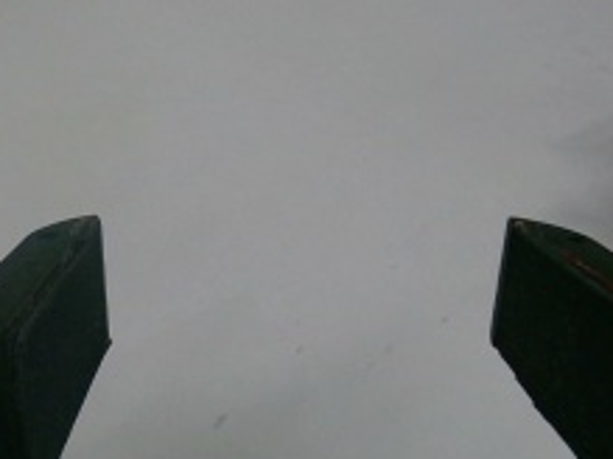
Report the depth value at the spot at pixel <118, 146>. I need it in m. It's 0.256 meters away.
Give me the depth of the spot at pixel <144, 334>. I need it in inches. I'd say 7.7 inches.
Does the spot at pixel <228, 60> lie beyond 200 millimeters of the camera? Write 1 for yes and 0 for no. 1
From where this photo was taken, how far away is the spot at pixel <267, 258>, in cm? I'd say 22.6 centimeters.
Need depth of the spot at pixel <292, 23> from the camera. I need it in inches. Estimated at 13.8 inches.
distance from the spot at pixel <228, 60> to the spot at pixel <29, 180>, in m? Somewhere around 0.127 meters.
